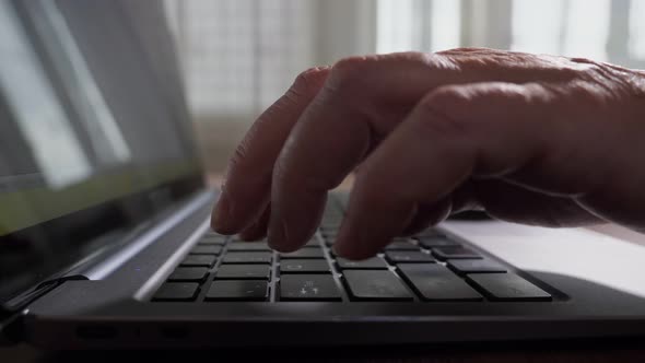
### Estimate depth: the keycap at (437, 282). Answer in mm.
204 millimeters.

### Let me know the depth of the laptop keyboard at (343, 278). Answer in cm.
20.8 centimeters.

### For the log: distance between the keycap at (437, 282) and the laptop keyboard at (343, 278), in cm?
2.4 centimeters.

